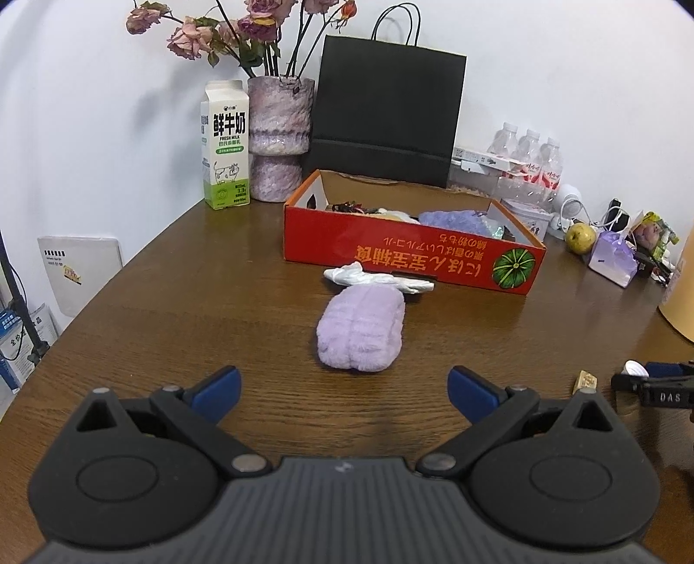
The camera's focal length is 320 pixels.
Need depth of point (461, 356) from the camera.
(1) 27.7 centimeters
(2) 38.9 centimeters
(1)
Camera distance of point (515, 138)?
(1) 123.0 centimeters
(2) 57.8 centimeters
(2)
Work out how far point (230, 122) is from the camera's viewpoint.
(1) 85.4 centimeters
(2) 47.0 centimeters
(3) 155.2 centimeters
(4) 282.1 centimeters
(2)
